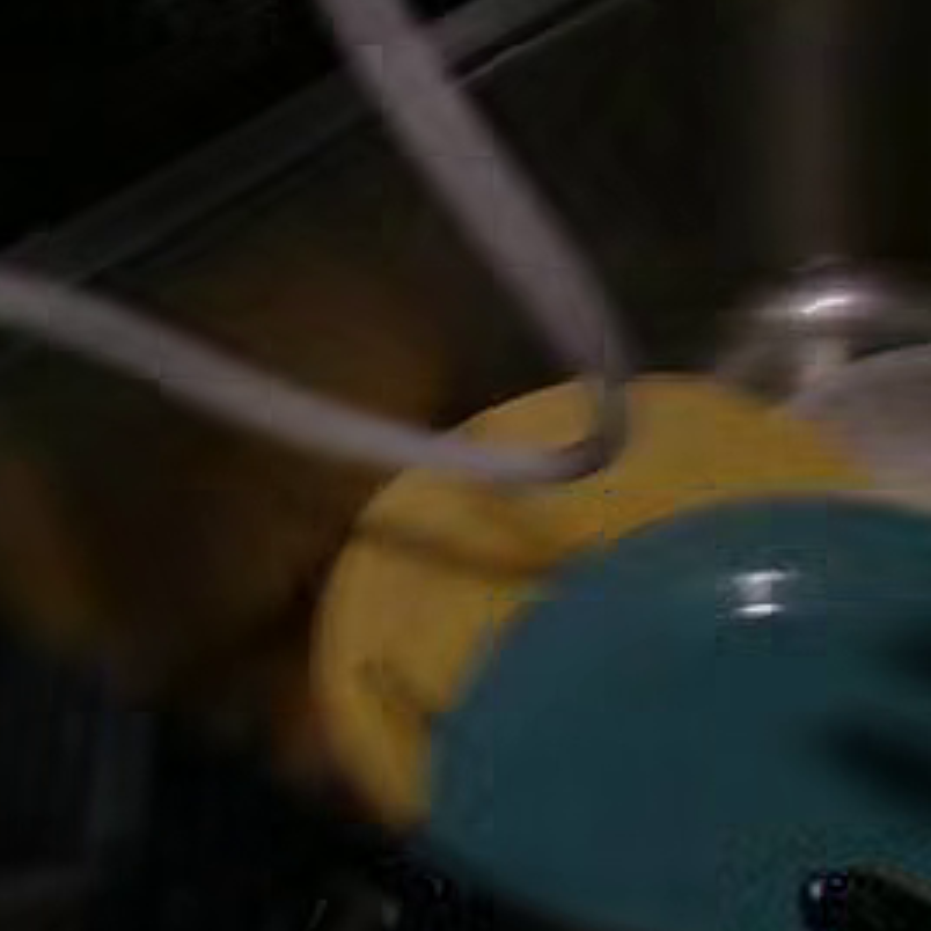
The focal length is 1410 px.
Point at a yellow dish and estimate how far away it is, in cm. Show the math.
Pixel: (442, 561)
Endpoints: (321, 712), (749, 397)
Span in pixels = √((749 - 321)² + (712 - 397)²) = 531 px
True span ≈ 19.6 cm
Distance = focal length × true span / span in pixels = 1410 × 19.6 / 531 = 52.0 cm
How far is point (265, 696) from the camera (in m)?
0.500
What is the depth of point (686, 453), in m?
0.509
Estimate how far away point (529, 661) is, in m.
0.424
